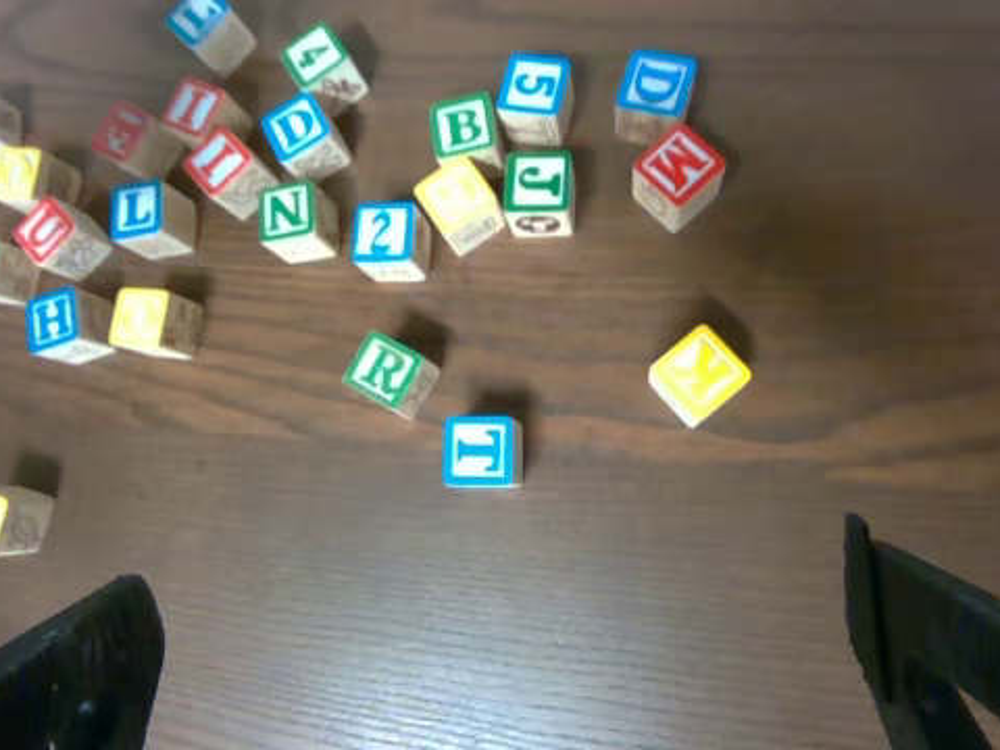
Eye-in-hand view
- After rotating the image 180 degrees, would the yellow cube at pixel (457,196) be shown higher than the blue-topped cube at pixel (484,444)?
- no
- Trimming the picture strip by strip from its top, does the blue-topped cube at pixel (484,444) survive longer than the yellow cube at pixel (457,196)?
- yes
